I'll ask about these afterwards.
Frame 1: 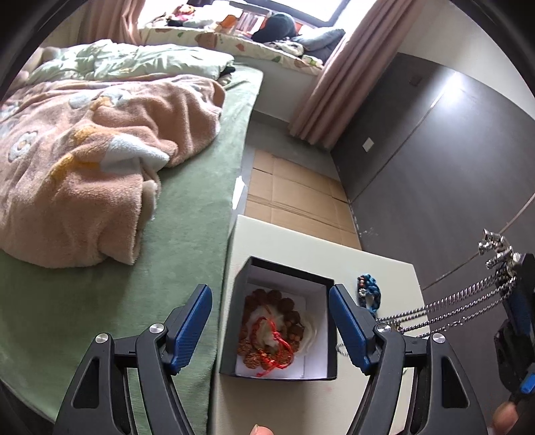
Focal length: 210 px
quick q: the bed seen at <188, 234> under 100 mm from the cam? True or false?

False.

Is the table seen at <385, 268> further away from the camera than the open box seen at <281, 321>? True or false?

True.

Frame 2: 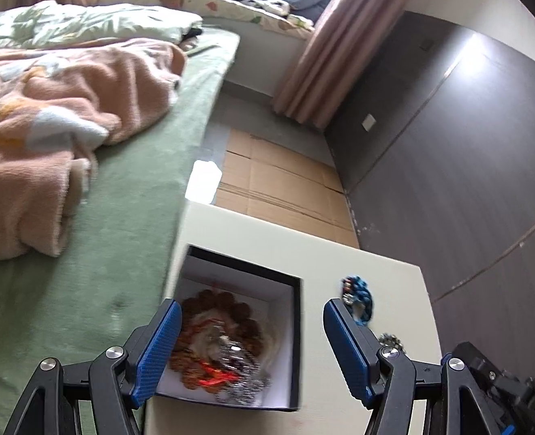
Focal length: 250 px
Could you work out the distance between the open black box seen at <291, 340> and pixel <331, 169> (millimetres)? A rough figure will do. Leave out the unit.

1394

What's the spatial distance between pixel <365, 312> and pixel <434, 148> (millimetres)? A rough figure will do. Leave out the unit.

861

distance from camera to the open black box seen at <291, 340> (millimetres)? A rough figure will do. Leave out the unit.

186

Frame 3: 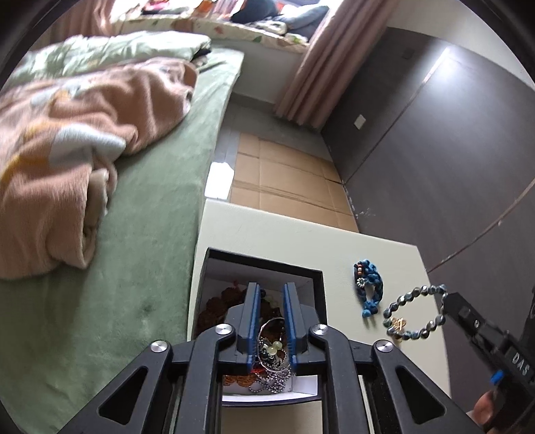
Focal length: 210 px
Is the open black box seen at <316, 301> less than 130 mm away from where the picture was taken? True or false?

False.

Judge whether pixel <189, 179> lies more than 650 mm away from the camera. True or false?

False.

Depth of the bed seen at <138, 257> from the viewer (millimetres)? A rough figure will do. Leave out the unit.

183

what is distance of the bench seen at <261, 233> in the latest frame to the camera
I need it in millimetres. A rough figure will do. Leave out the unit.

261

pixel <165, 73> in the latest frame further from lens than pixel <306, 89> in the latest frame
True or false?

False.

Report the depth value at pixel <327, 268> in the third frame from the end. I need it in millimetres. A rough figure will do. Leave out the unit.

314

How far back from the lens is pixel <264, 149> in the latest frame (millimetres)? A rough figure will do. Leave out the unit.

1219

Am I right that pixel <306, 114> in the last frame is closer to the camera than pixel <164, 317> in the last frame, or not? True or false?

False.

